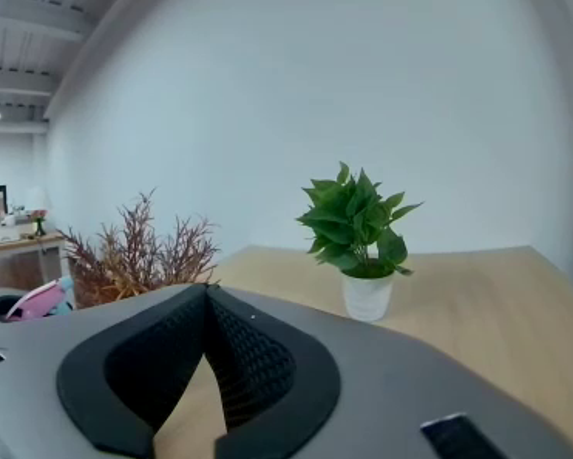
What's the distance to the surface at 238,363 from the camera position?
Its depth is about 9.4 cm.
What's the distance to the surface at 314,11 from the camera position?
Its depth is about 63.6 cm.
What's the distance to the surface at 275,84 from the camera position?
Its depth is about 77.3 cm.
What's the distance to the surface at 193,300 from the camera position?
Its depth is about 10.3 cm.
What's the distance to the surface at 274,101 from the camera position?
Its depth is about 79.4 cm.
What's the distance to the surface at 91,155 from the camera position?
Its depth is about 147.8 cm.
